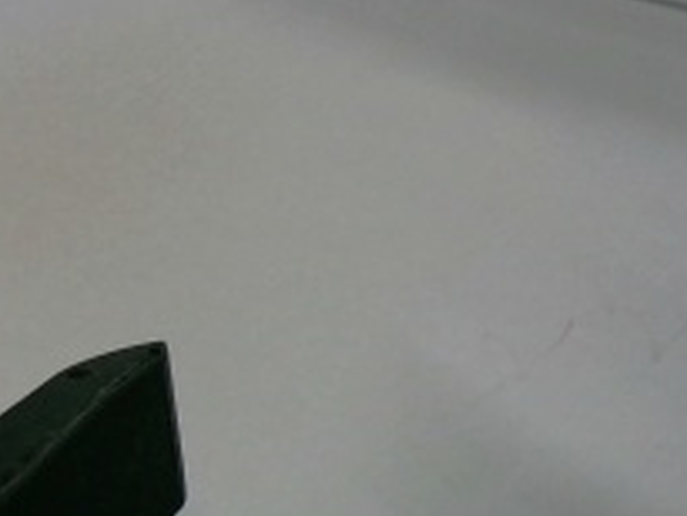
Estimate how far pixel (x=98, y=102) lies from pixel (x=551, y=273) in the physical scene. I need it in inches. Just the number.

6.9

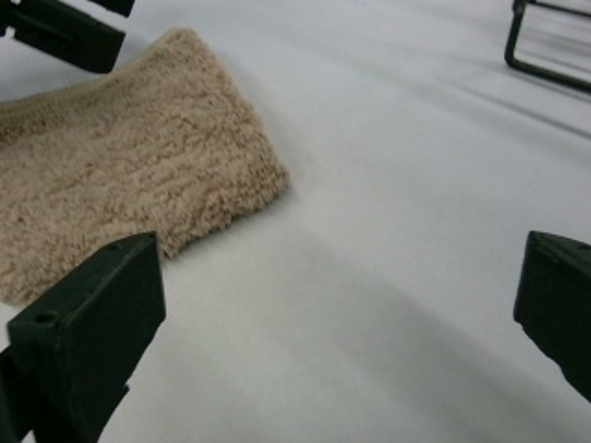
Estimate how far pixel (x=237, y=336) lies from pixel (x=505, y=74) in the physical scene. I need it in inches. Just the number.

6.8

